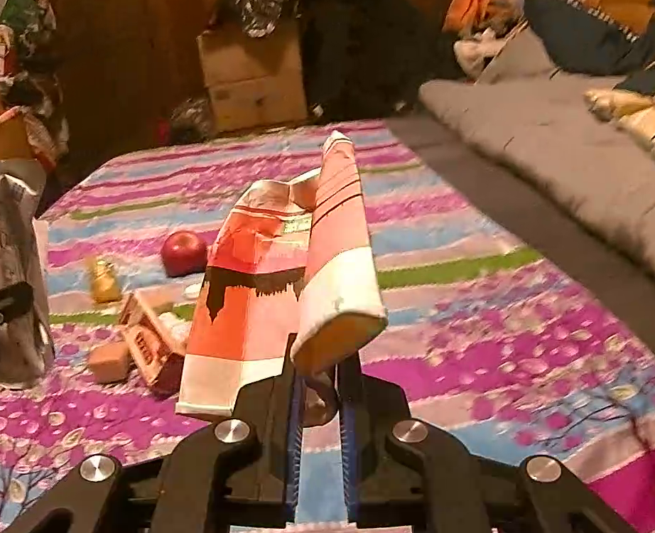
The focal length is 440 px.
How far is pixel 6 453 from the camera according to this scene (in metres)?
0.351

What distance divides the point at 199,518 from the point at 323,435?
35.0cm

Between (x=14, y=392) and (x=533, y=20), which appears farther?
(x=533, y=20)

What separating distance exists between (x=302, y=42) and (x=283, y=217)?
1877mm

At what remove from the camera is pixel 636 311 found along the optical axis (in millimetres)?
481

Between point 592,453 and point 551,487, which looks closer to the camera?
point 551,487

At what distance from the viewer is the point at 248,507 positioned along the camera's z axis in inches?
2.77

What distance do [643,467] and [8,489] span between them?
0.608m

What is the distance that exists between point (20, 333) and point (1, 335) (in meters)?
0.012

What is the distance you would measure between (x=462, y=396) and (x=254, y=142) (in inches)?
44.63

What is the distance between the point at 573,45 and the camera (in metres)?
1.116

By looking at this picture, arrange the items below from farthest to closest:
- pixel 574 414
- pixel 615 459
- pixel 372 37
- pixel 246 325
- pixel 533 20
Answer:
pixel 372 37, pixel 533 20, pixel 574 414, pixel 615 459, pixel 246 325

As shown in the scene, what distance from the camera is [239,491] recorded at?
0.072m

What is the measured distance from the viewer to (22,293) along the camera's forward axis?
0.655 feet

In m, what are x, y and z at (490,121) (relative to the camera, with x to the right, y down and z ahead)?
(0.426, -0.372, 1.037)

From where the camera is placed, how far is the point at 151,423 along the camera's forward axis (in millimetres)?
409

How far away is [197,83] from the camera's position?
2.106 meters

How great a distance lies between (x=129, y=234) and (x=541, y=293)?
76.2 cm

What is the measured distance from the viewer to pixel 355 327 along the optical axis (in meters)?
0.084

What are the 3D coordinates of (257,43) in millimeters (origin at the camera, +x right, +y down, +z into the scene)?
(-296, -938, 1662)

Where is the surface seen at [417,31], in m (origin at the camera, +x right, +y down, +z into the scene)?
(0.418, -1.067, 1.766)

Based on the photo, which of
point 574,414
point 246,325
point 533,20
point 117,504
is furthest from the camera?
point 533,20
